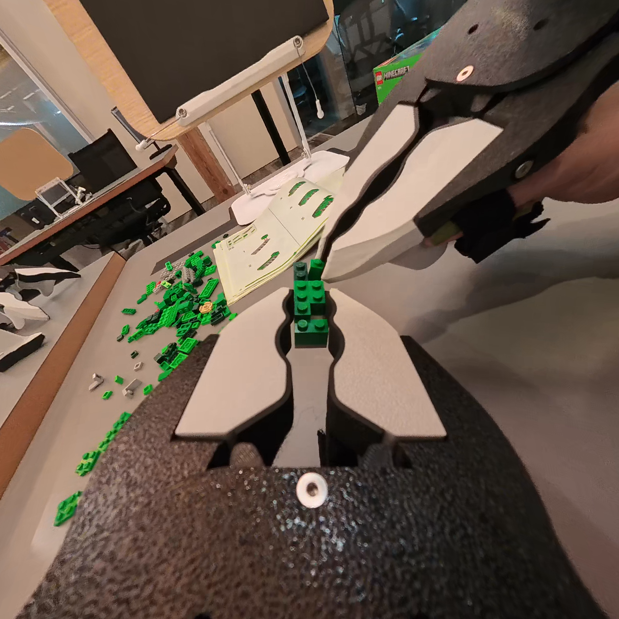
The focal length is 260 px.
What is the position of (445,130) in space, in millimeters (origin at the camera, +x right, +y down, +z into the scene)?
(56, -74, 107)

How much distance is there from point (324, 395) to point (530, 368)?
11.7 cm

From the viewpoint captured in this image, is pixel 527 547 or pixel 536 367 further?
pixel 536 367

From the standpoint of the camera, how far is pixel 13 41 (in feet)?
7.818

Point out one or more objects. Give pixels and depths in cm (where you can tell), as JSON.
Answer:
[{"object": "green set box", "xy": [395, 78]}, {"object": "small green brick assembly", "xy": [309, 306], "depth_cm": 12.5}]

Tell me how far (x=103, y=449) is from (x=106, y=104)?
3.999 metres

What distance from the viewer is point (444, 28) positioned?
0.398 ft

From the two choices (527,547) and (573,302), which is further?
(573,302)

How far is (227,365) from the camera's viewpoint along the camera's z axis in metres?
0.082

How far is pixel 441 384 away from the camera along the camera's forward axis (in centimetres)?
7.6

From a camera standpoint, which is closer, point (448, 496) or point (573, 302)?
point (448, 496)

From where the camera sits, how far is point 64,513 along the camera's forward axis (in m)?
0.193

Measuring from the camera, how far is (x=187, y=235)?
54.9 centimetres

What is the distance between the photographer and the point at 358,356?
0.282 feet

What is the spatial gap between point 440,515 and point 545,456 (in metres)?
0.108

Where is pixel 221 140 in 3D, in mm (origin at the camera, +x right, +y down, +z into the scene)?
(-1114, -2136, 3280)

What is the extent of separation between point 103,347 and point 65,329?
8.0cm

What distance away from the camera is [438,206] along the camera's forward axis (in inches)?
3.91
